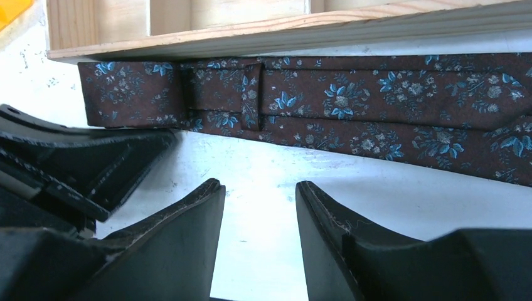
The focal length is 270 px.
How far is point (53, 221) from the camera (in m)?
0.180
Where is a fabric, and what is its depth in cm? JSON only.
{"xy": [431, 111], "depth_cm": 16.4}
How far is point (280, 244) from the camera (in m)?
0.220
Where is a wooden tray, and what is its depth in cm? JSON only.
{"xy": [102, 29], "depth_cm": 26.1}
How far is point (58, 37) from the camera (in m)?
0.229
